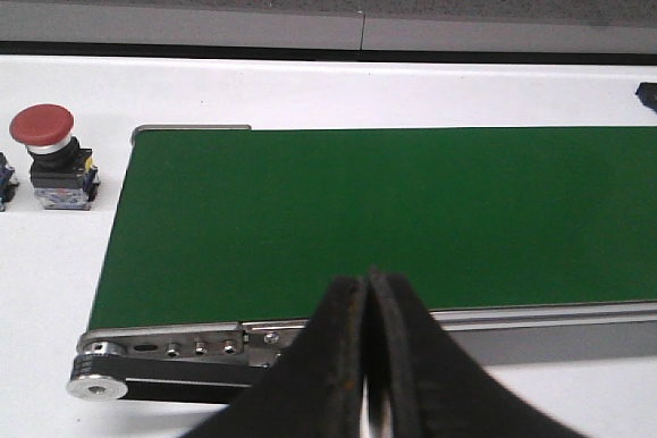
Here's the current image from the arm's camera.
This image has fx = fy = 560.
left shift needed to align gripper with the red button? yes
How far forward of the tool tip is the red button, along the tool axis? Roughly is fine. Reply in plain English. The along-axis distance from the fingertips to the red button works out to 27 centimetres.
